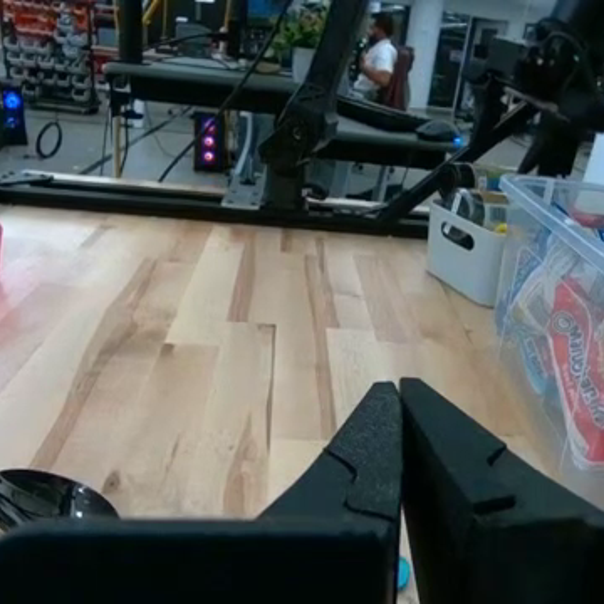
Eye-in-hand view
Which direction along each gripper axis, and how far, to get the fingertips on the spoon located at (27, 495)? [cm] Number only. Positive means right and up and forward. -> [-15.4, -10.9, 10.4]
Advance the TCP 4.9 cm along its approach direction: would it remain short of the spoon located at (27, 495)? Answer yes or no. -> yes
